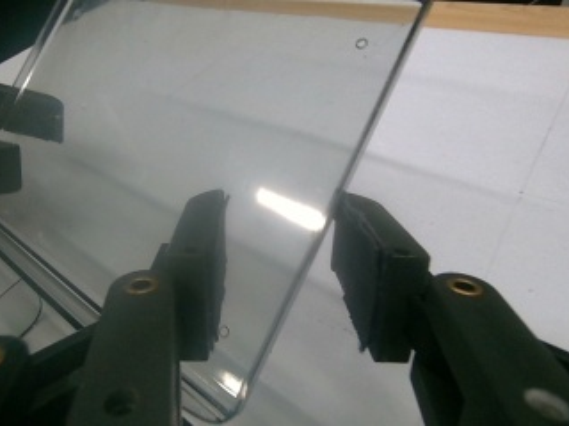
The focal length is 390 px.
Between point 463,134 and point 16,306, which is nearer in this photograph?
point 16,306

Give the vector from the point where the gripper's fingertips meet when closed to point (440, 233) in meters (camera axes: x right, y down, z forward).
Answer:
(0.069, 0.003, 0.064)

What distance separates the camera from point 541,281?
0.16 metres

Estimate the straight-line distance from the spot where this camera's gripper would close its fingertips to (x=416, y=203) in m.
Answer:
0.10

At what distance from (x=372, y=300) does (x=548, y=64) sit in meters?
0.25

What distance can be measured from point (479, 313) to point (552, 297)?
11.0cm

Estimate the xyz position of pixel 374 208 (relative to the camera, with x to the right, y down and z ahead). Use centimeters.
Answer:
(2.0, -0.1, 9.1)

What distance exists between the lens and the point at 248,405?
13.6cm

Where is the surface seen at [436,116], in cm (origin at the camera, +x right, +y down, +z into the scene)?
(8.8, -5.6, 23.3)

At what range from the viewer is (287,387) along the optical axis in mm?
138

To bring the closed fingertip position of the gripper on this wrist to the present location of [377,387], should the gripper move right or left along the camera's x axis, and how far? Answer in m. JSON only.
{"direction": "right", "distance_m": 0.033}

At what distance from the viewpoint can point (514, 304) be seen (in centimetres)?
15.1

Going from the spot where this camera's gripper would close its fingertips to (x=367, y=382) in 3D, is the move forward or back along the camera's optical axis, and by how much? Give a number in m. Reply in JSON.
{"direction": "forward", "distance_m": 0.024}

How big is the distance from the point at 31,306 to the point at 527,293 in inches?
8.48

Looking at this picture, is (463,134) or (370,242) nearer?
(370,242)

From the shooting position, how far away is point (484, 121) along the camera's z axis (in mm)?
223

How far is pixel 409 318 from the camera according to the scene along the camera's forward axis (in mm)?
74

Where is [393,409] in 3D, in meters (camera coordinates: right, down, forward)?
(0.036, 0.065, 0.131)

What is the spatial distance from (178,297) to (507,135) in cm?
20.6

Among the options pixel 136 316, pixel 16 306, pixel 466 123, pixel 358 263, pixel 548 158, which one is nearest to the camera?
pixel 136 316

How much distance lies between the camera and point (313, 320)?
0.15m

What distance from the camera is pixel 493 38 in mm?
284

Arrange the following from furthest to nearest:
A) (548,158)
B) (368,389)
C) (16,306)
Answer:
(548,158)
(16,306)
(368,389)

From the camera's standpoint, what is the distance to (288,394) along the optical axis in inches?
5.39

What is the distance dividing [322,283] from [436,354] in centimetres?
10.2

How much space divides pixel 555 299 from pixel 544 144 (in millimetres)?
91
